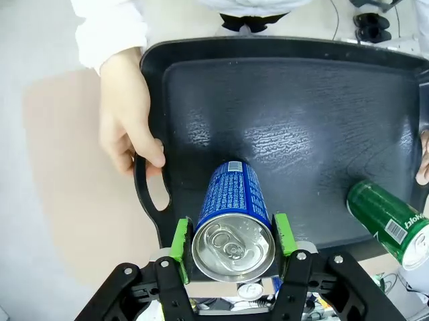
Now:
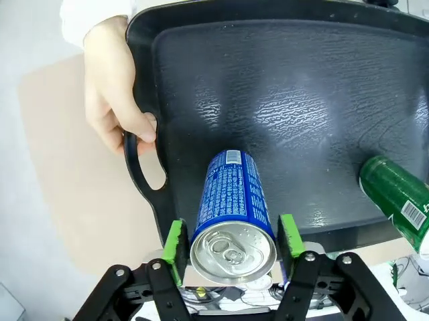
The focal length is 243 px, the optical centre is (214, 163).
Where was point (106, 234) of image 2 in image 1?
[102, 243]
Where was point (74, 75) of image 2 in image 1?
[80, 88]
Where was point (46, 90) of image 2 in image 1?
[51, 100]
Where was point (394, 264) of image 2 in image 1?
[381, 279]
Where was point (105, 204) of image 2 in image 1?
[103, 214]
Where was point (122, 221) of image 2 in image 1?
[118, 231]
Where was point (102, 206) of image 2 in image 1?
[100, 216]
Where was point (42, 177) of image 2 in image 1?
[41, 184]
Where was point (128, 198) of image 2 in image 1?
[126, 209]
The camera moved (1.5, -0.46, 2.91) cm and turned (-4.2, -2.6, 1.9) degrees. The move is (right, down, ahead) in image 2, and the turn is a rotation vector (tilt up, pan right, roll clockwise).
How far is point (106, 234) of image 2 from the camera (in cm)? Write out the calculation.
In image 1: (102, 243)
Lens distortion: too large to triangulate
Estimated depth ≈ 55.0 cm
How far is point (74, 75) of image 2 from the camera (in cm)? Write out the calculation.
In image 1: (80, 88)
Lens distortion: too large to triangulate
Estimated depth ≈ 41.4 cm
